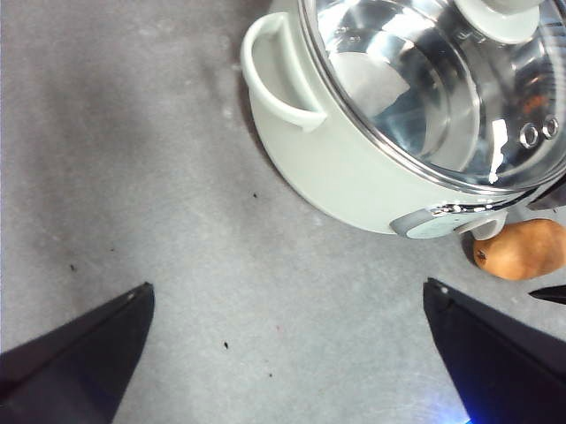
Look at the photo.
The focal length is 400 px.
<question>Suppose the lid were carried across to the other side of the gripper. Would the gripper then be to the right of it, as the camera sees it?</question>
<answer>yes</answer>
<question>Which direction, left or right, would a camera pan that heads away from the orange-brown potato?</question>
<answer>left</answer>
